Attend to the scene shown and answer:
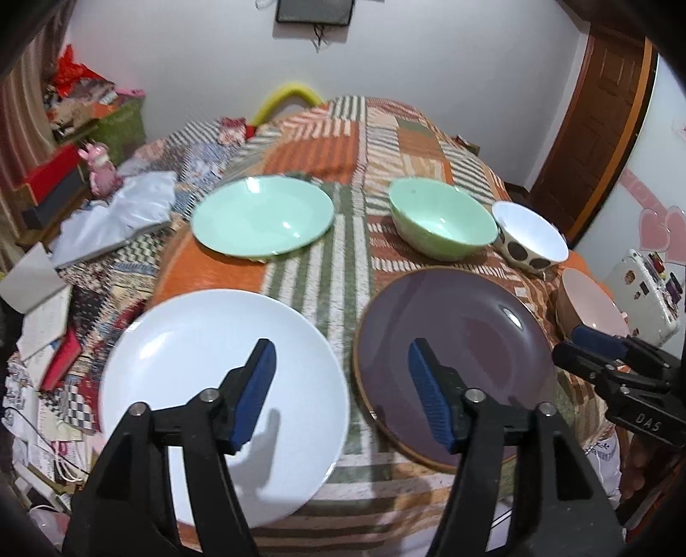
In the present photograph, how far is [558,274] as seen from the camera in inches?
12.17

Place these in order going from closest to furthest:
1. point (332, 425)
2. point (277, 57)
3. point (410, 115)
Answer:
point (332, 425)
point (410, 115)
point (277, 57)

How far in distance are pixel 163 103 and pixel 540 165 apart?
9.811 ft

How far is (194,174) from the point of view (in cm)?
76.5

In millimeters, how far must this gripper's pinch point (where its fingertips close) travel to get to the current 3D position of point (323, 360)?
68

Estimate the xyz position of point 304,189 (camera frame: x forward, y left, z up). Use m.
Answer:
(0.369, 0.058, 0.128)

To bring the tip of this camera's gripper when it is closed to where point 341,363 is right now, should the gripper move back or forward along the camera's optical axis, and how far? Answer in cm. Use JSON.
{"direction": "forward", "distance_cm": 7.1}

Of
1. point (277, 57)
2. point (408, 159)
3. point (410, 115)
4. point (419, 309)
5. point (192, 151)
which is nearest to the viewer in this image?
point (419, 309)

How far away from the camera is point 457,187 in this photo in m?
0.500

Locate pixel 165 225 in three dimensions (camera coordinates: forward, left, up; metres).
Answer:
(0.488, 0.403, 0.117)

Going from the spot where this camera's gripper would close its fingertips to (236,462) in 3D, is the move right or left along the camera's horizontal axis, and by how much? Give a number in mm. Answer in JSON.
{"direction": "left", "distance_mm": 70}

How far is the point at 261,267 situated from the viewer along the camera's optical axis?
0.264m

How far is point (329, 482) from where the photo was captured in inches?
5.11

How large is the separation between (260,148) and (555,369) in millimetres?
677

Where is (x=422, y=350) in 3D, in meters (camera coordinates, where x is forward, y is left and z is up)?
(0.101, -0.032, -0.030)

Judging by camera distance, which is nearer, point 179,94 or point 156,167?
point 156,167

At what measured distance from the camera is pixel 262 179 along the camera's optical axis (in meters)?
0.374

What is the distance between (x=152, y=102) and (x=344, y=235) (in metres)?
1.739

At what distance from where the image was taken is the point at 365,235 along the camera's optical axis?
1.026ft

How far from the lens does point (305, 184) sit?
0.373 meters

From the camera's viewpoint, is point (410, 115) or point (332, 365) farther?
point (410, 115)

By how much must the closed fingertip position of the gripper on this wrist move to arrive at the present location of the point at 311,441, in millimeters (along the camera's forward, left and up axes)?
(18, 21, -74)

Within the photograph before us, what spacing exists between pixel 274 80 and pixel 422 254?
1.495 m

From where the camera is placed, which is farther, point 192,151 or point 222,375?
point 192,151

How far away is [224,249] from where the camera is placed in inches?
10.28

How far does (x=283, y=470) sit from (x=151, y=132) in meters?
1.934

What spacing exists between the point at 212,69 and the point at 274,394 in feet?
5.529
